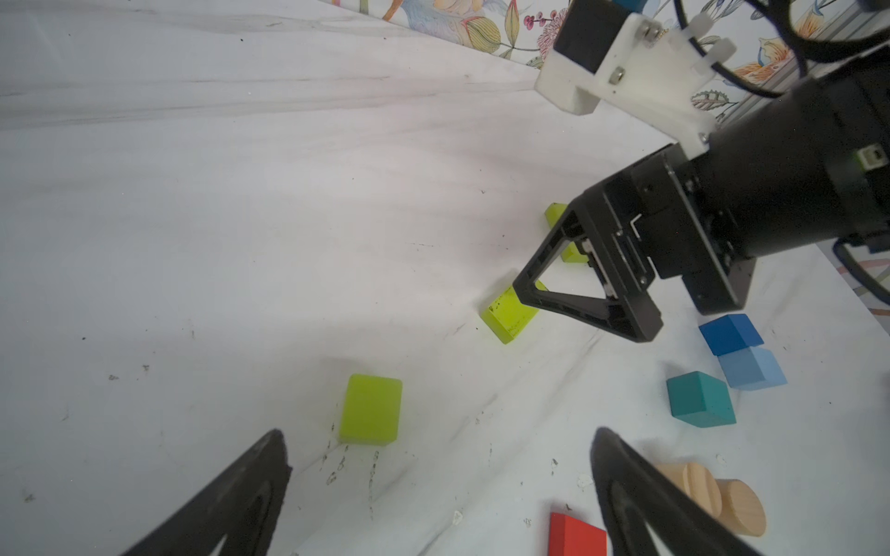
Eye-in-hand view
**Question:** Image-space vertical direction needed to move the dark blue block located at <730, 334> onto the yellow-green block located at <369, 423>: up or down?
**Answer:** down

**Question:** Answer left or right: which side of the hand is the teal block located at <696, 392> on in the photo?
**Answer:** right

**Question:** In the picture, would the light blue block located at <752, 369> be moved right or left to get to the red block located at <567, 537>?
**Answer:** left

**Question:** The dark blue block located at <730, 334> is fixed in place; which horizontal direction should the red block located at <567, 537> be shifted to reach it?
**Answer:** right

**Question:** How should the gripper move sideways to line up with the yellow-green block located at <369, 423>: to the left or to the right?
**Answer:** left

